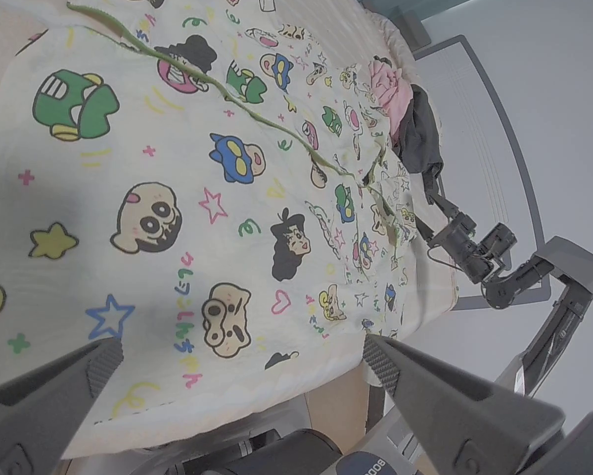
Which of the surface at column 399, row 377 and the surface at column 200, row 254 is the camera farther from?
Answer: the surface at column 200, row 254
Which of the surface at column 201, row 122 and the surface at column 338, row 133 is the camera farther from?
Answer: the surface at column 338, row 133
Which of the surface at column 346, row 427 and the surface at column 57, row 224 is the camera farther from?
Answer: the surface at column 346, row 427
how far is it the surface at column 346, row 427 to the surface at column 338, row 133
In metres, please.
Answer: 1.405 m
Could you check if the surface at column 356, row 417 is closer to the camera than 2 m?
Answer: yes
